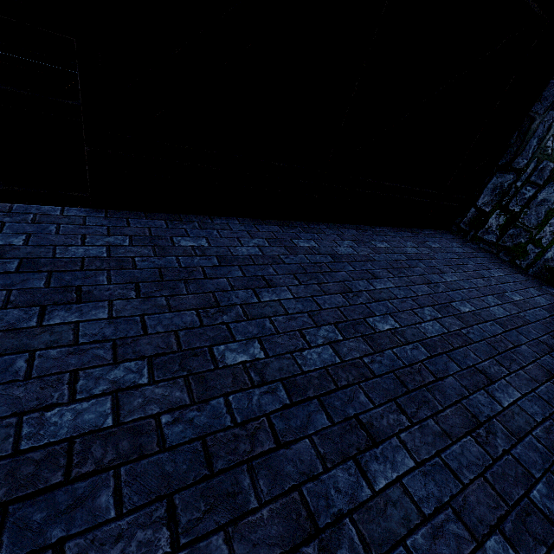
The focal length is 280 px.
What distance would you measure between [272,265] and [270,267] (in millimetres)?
63

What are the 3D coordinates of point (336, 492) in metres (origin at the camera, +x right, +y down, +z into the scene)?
(0.30, 1.08, 1.38)

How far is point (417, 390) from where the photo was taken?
2.09 metres

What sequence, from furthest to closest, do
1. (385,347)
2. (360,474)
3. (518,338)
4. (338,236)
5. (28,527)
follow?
1. (338,236)
2. (518,338)
3. (385,347)
4. (360,474)
5. (28,527)

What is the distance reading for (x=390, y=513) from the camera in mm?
1371

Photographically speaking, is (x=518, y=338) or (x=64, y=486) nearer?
(x=64, y=486)

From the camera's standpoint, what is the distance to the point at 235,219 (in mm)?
3709

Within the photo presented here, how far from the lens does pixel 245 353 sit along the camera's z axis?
1931mm

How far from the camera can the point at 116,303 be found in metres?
1.98

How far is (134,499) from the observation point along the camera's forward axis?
1.15 metres

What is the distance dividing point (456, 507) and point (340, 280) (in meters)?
2.07

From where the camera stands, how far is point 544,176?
5.14 meters

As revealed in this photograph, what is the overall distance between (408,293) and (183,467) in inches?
116

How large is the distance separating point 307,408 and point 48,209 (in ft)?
9.80

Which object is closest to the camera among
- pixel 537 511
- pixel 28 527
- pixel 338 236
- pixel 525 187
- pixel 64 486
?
pixel 28 527

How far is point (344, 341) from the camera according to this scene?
7.59 ft

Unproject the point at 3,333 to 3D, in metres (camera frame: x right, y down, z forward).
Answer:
(-1.55, 0.32, 1.58)

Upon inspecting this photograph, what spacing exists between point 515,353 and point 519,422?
3.48 ft

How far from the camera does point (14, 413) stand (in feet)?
4.21

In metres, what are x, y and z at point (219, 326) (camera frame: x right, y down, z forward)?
(-0.43, 0.37, 2.07)

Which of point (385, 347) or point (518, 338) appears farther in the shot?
point (518, 338)

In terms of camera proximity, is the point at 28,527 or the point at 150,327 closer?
the point at 28,527

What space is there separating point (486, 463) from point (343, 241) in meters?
2.95
